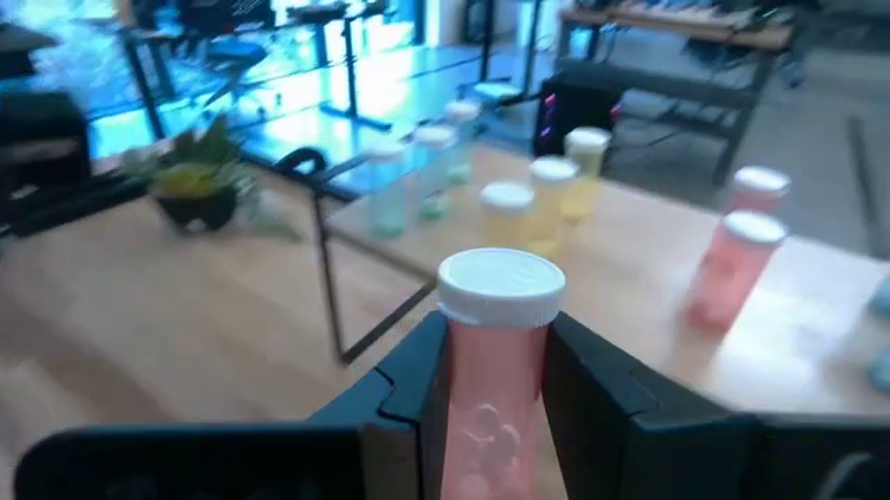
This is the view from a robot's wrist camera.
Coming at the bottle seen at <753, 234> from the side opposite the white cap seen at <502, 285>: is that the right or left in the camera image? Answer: Right
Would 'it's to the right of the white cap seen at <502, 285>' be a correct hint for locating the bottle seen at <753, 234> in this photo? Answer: Yes
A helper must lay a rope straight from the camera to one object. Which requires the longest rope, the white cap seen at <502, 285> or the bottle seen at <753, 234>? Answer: The bottle
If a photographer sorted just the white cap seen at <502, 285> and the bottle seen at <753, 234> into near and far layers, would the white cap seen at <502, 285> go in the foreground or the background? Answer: The foreground
